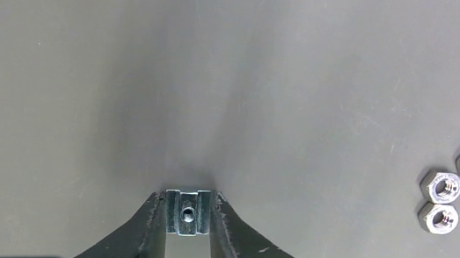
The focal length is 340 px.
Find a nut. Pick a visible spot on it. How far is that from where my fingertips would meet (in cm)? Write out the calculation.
Where the fingertips would meet: pixel (186, 200), depth ≈ 14.9 cm
Nut: pixel (439, 218), depth ≈ 15.1 cm
Forward = object depth - fingertip depth = 15.1 - 14.9 = 0.2 cm
Right of the fingertips ≈ 11.2 cm
Down from the fingertips ≈ 0.9 cm
Total distance = √(forward² + right² + down²) = √(0.2² + 11.2² + 0.9²) = 11.2 cm
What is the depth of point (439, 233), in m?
0.149
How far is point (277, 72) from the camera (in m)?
0.140
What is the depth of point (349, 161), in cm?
14.7
